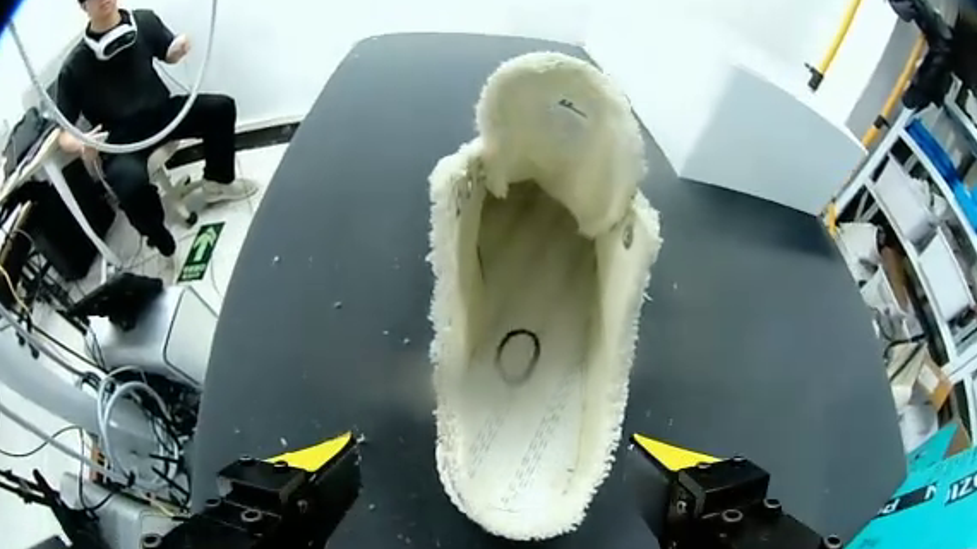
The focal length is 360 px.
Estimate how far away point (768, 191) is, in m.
0.32
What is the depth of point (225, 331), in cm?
18.3
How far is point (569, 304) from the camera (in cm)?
20.9
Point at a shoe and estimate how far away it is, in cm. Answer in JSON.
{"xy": [537, 304], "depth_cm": 20.6}
